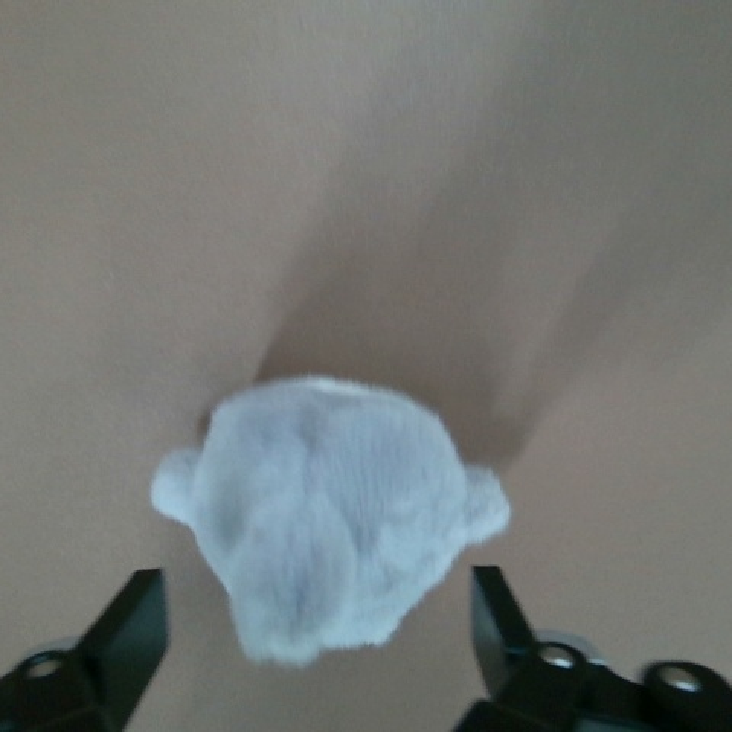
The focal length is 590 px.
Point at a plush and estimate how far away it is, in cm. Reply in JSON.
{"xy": [328, 499], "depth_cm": 15.8}
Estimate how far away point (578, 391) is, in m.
0.22
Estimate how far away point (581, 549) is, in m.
0.23
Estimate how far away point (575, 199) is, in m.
0.20
